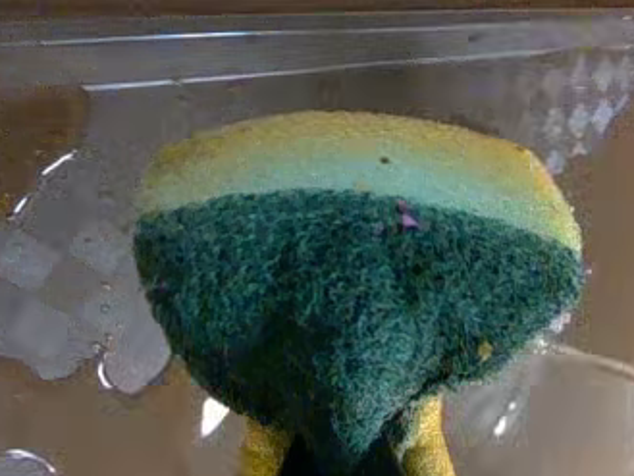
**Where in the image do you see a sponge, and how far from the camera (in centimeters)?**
(355, 259), 7.8 centimeters

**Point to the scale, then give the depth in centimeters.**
Not found.

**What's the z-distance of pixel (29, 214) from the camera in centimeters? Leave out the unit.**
15.3

